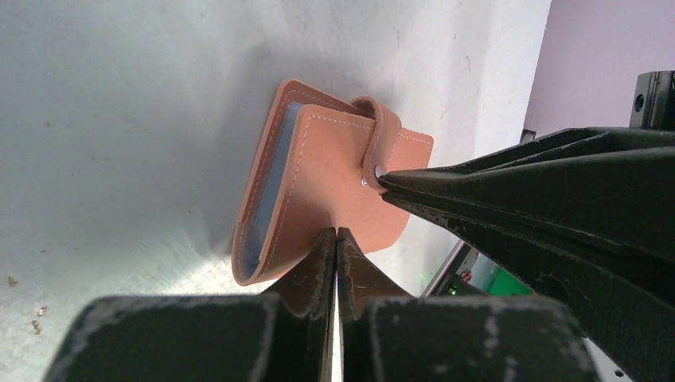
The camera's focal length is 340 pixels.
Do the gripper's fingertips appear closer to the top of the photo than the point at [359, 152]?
No.
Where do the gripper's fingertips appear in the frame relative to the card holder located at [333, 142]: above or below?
Below.
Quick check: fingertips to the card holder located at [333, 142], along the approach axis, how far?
Approximately 1.2 cm.
